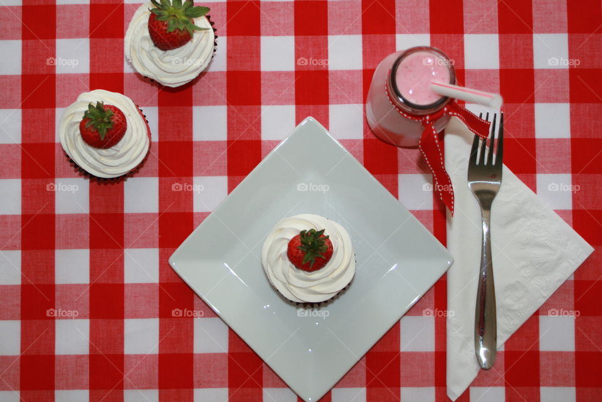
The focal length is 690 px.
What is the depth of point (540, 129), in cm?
54.8
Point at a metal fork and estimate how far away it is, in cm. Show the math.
Pixel: (485, 196)
Opposite edges: (486, 369), (488, 113)
Apparent span = sqrt((488 - 486)^2 + (369 - 113)^2) = 256 px
Physical span: about 19.6 cm
Depth = focal length * physical span / apparent span = 690 * 19.6 / 256 = 52.8 cm
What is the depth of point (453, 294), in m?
0.532
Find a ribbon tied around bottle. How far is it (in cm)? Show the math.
Pixel: (435, 144)
Opposite edges: (450, 100), (451, 214)
Apparent span = sqrt((451 - 450)^2 + (214 - 100)^2) = 114 px
Physical span: about 8.1 cm
Depth = focal length * physical span / apparent span = 690 * 8.1 / 114 = 49.0 cm
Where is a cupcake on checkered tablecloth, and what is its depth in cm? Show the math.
Pixel: (105, 134)
Opposite edges: (67, 107), (143, 161)
Apparent span = sqrt((143 - 67)^2 + (161 - 107)^2) = 93 px
Physical span: about 6.7 cm
Depth = focal length * physical span / apparent span = 690 * 6.7 / 93 = 49.7 cm
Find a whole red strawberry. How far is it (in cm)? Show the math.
Pixel: (103, 125)
Opposite edges: (80, 133), (125, 118)
Apparent span = sqrt((125 - 80)^2 + (133 - 118)^2) = 47 px
Physical span: about 3.3 cm
Depth = focal length * physical span / apparent span = 690 * 3.3 / 47 = 48.4 cm
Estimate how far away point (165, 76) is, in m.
0.506
